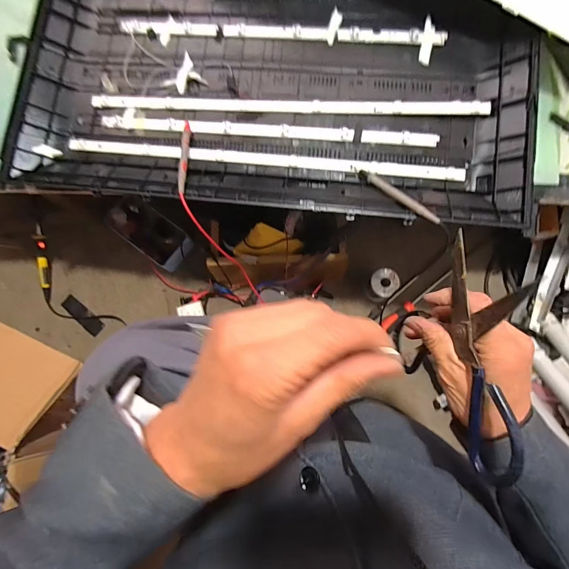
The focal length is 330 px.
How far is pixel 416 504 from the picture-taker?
253 millimetres

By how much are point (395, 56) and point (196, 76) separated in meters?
0.295

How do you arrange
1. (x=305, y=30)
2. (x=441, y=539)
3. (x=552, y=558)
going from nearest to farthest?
(x=441, y=539) → (x=552, y=558) → (x=305, y=30)

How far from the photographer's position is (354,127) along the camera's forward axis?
1.585 feet

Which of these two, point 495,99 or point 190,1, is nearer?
point 495,99

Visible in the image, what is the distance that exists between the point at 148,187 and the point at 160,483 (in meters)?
0.393

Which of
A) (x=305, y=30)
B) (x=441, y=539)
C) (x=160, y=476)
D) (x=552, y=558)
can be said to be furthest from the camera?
(x=305, y=30)

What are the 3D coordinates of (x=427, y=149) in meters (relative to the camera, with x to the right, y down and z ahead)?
(0.199, -0.187, 0.471)

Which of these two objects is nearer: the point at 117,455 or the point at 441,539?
the point at 117,455

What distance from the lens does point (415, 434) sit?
1.377 ft

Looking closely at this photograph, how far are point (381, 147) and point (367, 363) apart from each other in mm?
396

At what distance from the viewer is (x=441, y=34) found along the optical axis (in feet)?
1.605

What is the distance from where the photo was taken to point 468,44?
482mm

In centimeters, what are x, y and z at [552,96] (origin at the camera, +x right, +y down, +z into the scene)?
(39.7, -27.8, 50.6)

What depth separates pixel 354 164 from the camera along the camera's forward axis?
0.475 m

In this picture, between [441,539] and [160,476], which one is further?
[441,539]

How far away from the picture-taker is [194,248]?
0.733m

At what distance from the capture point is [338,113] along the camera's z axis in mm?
489

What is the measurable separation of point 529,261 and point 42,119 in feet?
2.977

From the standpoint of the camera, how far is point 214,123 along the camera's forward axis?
19.85 inches

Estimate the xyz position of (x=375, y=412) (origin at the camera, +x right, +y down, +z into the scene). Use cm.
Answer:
(12.2, 17.1, 44.1)

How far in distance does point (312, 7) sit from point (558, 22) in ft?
1.072

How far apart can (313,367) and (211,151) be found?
1.415ft
